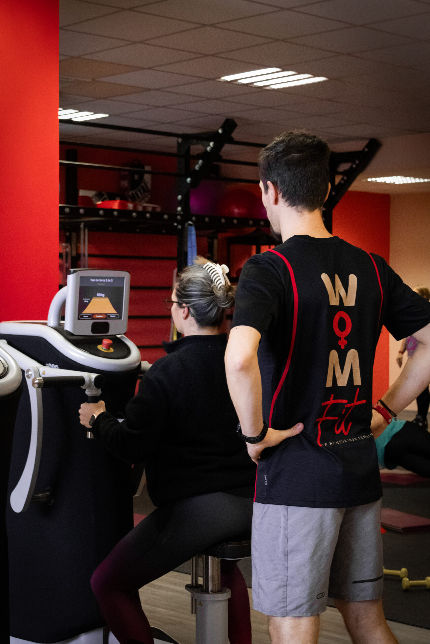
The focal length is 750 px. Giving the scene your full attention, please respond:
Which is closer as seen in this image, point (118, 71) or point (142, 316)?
point (118, 71)

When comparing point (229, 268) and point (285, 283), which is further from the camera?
point (229, 268)

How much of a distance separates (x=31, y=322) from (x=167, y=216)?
4.33 m

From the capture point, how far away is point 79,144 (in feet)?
19.6

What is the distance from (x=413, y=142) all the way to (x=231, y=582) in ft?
20.2

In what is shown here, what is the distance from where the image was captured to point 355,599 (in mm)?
1690

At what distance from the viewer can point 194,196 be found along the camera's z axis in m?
7.61

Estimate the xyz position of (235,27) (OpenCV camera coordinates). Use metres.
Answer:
(0.12, -1.70, 4.32)

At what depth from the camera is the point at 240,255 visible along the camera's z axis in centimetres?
879

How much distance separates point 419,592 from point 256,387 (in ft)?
7.40

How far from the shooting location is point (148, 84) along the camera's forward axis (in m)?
5.64

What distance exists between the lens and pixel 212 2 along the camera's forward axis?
3912mm

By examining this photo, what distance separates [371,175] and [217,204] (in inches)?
82.4

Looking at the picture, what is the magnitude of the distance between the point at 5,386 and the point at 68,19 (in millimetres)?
3311

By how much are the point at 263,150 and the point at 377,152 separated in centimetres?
655

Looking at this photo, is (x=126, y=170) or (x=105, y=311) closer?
(x=105, y=311)

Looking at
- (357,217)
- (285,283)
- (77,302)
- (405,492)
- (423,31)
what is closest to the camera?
(285,283)

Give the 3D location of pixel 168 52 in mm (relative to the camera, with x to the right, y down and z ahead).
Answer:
(-301, -1735, 4812)

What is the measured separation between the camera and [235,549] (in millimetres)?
1954

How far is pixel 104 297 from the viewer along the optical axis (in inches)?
91.7

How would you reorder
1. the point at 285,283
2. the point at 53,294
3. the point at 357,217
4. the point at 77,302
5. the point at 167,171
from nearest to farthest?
the point at 285,283, the point at 77,302, the point at 53,294, the point at 167,171, the point at 357,217

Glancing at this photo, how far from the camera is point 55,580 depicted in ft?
7.59

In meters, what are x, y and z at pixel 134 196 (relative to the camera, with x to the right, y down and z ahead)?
(-0.84, -1.32, 7.88)
